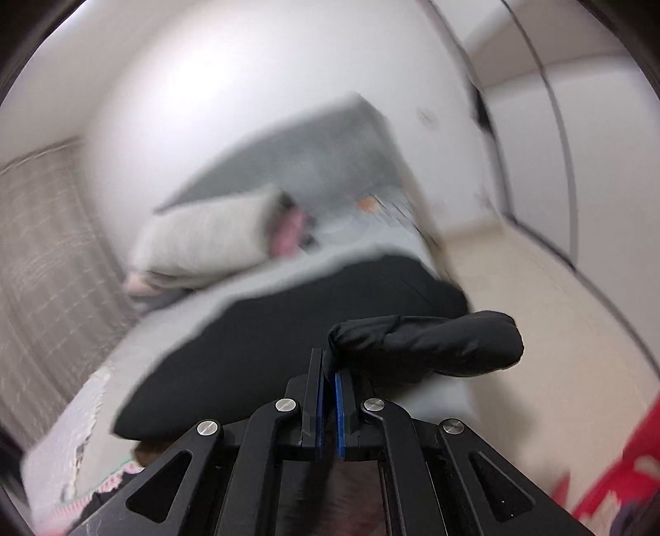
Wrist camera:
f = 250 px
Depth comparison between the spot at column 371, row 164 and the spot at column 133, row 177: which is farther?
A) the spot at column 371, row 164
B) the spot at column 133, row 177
B)
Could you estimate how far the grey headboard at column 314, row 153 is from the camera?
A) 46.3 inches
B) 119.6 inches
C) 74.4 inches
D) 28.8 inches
A)
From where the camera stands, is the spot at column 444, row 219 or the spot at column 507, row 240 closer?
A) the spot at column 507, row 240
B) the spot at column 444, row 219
A)
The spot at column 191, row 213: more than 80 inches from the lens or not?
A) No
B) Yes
A)
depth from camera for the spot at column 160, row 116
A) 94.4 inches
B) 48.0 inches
B)
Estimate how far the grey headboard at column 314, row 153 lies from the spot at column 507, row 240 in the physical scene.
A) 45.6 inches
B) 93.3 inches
A)
